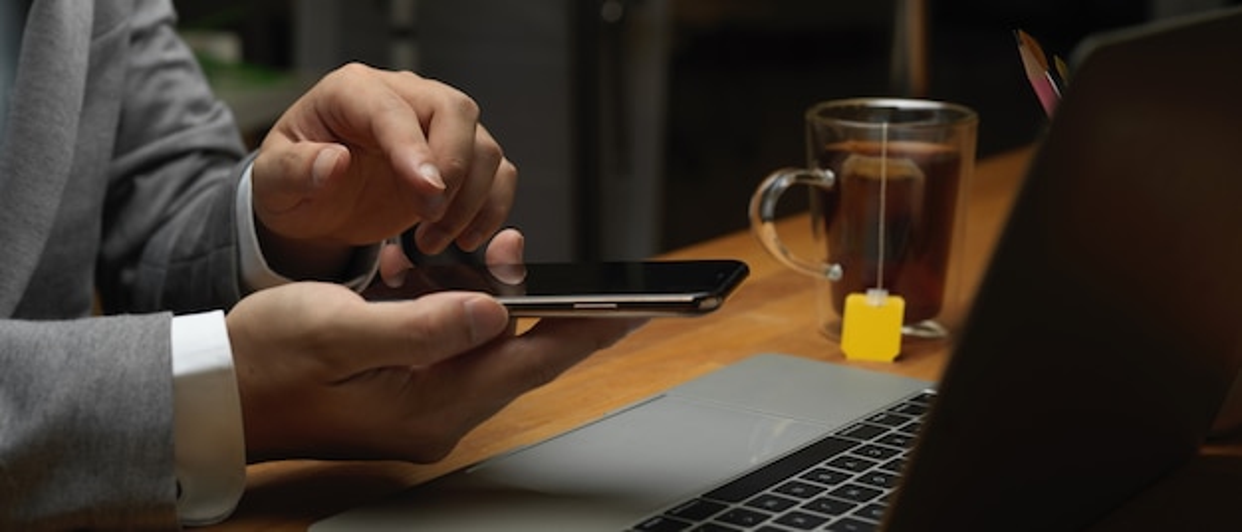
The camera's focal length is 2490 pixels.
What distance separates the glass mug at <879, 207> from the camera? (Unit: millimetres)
1187
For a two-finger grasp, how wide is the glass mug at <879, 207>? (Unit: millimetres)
102
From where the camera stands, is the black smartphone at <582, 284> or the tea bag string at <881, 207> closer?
black smartphone
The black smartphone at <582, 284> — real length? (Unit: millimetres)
143
